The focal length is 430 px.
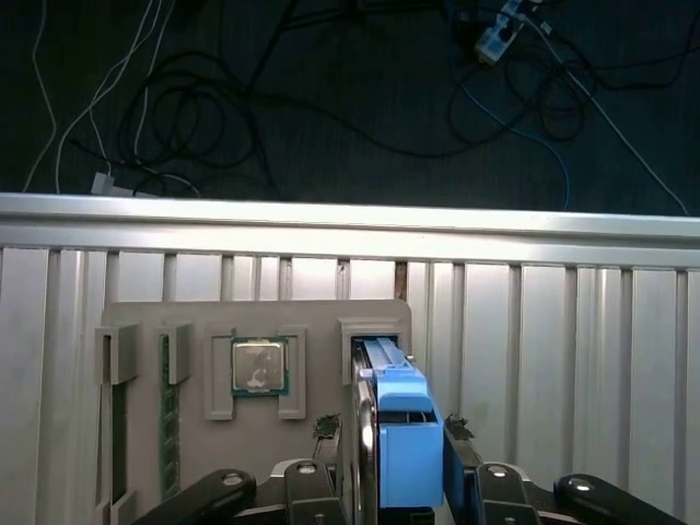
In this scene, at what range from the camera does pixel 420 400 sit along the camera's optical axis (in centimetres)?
13.7

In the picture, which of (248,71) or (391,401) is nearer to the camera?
(391,401)

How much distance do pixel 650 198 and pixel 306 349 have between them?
1212 mm

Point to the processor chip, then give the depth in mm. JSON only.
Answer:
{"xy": [259, 364], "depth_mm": 275}

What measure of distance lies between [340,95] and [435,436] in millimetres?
1110

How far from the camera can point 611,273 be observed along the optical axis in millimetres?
302

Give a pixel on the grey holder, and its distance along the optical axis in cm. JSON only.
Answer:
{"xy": [143, 318], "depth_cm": 28.6}

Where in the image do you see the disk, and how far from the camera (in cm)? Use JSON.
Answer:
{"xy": [399, 443], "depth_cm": 13.7}

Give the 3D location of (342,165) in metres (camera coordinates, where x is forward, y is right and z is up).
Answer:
(1.124, -0.018, 0.265)

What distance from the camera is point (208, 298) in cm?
29.5

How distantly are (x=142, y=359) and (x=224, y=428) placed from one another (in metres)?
0.07

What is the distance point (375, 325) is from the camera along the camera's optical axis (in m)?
0.27

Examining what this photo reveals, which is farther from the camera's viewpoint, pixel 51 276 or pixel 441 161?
pixel 441 161

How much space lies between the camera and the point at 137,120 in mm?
1135

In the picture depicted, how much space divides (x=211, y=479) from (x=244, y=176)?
108.7 centimetres

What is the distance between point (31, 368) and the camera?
0.953 ft

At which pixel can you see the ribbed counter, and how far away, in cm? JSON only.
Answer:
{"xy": [570, 360], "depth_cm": 30.0}

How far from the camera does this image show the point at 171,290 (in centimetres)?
29.7

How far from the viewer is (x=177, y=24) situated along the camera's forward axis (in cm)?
113.5

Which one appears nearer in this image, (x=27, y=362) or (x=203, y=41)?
(x=27, y=362)

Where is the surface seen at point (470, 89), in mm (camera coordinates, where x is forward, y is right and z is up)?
(1135, 319, 471)
